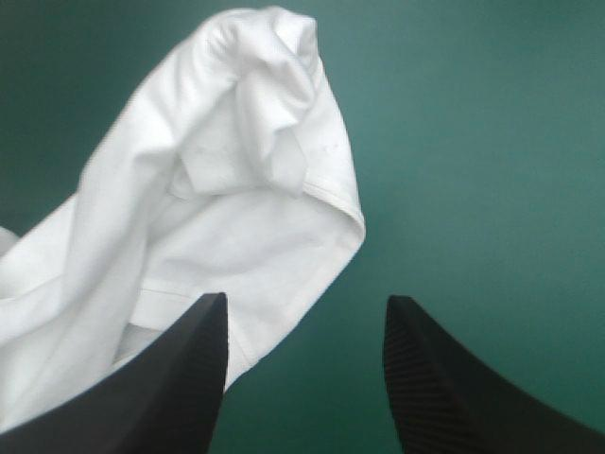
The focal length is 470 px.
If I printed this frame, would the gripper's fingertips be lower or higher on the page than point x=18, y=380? Higher.
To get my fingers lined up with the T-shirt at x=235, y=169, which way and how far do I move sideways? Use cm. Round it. 3 centimetres to the left.
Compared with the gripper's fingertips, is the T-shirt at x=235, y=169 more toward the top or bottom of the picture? Top.
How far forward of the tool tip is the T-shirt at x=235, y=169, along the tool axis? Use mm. Roughly 95 millimetres.
